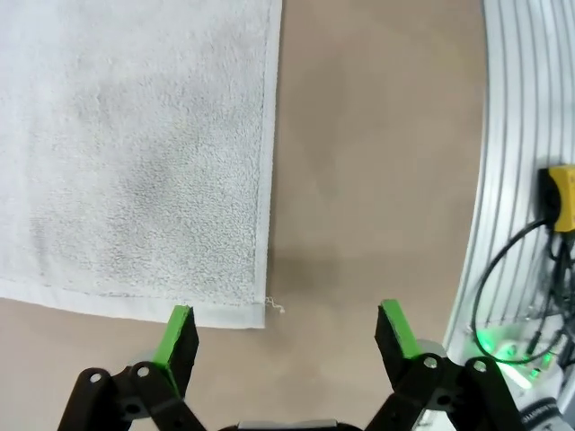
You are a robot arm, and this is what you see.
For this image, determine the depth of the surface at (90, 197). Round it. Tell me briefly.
Its depth is about 17 cm.

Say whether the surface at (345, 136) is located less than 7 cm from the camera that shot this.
no

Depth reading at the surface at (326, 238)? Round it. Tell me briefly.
The depth is 19 cm.

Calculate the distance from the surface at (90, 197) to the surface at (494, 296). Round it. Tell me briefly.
Best guess: 46 cm.

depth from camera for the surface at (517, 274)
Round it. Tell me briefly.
Estimated at 36 cm.

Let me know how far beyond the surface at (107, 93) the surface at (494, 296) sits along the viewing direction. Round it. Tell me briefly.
Roughly 21 cm farther from the camera.

